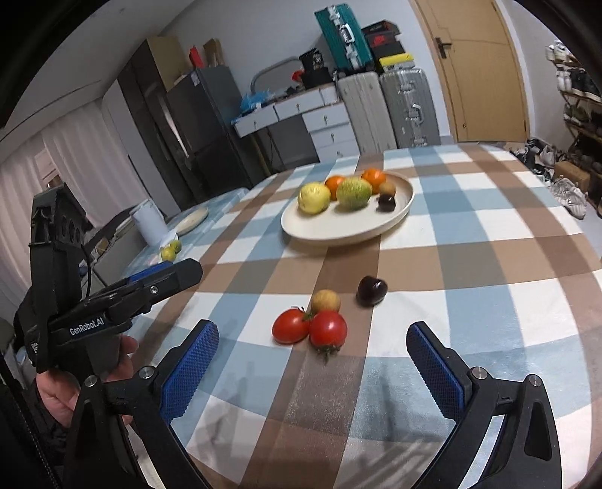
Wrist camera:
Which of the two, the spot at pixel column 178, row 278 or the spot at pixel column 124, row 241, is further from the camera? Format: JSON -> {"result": "spot at pixel column 124, row 241"}
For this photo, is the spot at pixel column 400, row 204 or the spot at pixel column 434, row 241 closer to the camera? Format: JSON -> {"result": "spot at pixel column 434, row 241"}
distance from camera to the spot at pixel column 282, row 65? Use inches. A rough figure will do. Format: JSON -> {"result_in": 63}
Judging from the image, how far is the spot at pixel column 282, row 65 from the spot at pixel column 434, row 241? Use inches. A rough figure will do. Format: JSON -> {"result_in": 91}
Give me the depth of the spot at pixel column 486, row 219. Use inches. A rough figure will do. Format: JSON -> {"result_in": 9}
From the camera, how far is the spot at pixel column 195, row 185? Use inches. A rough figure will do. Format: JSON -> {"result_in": 94}
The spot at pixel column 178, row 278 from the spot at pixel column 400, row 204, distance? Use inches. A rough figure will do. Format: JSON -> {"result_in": 11}
